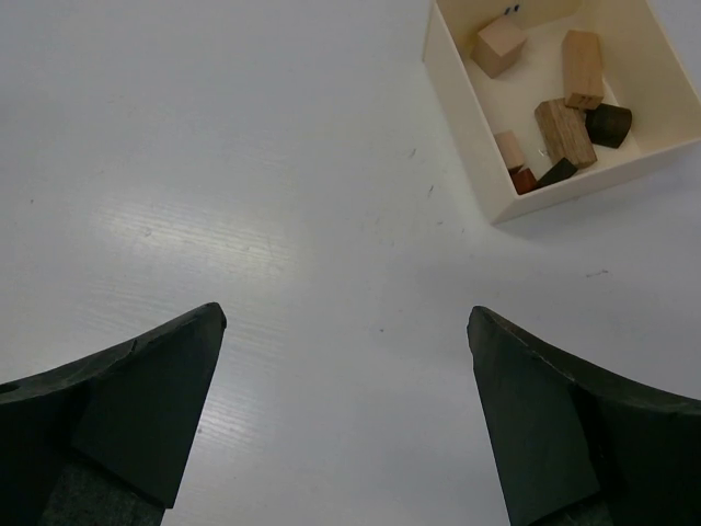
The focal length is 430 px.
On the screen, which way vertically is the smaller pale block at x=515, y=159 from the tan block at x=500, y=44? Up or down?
Down
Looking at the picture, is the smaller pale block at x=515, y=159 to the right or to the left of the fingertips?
Right
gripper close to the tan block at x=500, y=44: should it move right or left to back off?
Left
